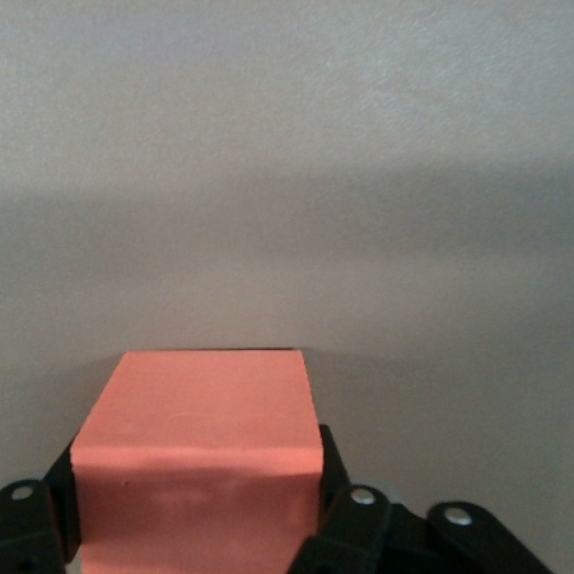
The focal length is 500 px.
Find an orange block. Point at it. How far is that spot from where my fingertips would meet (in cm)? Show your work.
Where the fingertips would meet: pixel (205, 460), depth: about 16.4 cm
Orange block: pixel (197, 453), depth: about 12.0 cm
Forward = object depth - fingertip depth = 12.0 - 16.4 = -4.4 cm
Right of the fingertips: about 0.1 cm
Down from the fingertips: about -1.8 cm
Distance = sqrt(forward^2 + right^2 + down^2) = sqrt((-4.4)^2 + 0.1^2 + (-1.8)^2) = 4.8 cm
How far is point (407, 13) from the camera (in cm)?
15.0
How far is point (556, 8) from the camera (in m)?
0.151
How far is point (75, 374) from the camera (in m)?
0.173
